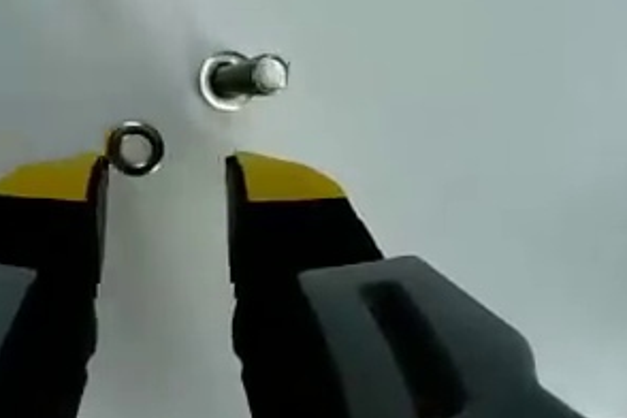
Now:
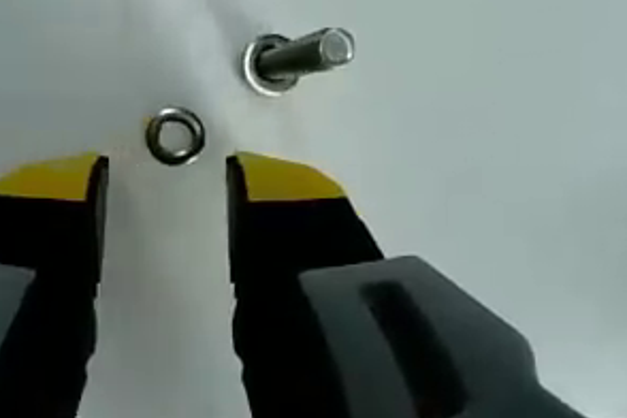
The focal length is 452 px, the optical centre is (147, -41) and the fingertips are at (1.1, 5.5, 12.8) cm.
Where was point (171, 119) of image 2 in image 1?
[132, 132]
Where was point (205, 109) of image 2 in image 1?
[168, 123]
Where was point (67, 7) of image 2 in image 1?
[34, 24]
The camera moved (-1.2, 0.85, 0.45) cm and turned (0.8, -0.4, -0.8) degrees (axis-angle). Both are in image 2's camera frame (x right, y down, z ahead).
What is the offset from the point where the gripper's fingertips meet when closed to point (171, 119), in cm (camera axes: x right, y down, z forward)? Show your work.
In image 1: (132, 132)
Lens distortion: small
Without the rotation = (132, 132) rotated by (-0.8, 0.4, 0.8) degrees = (133, 139)
Disparity in x = 133 - 171 = -38 px
Pixels from centre = 133 - 147 = -14 px
Depth = (focal length × move right - pixels from centre × move ahead) / disparity = (452 × (-1.2) - (-14) × 0.45) / (-38) = (-542.4 - (-6.3)) / (-38) = -536.1 / (-38) = 14.1 cm
Right of the camera ≈ 0.8 cm
Down from the camera ≈ 5.2 cm
From the fingertips = (right, down, depth) - fingertips = (0.8, 5.2, 14.1) - (1.1, 5.5, 12.8) = (-0.3, -0.3, 1.3) cm
If I closed now, would that point be between the fingertips? maybe
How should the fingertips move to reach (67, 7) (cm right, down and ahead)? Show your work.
In image 1: (34, 24)
Lens distortion: small
Without the rotation = (34, 24) rotated by (-0.8, 0.4, 0.8) degrees = (36, 29)
Disparity in x = 36 - 67 = -31 px
Pixels from centre = 36 - 147 = -111 px
Depth = (focal length × move right - pixels from centre × move ahead) / disparity = (452 × (-1.2) - (-111) × 0.45) / (-31) = (-542.4 - (-49.95)) / (-31) = -492.45 / (-31) = 15.9 cm
Right of the camera = (x - centre x) × depth / focal length = (67 - 147) × 15.9 / 452 = -2.8 cm
Down from the camera = (y - centre y) × depth / focal length = (7 - (-41)) × 15.9 / 452 = 1.7 cm
From the fingertips = (right, down, depth) - fingertips = (-2.8, 1.7, 15.9) - (1.1, 5.5, 12.8) = (-3.9, -3.8, 3.1) cm
If I closed now, would that point be between the fingertips? no
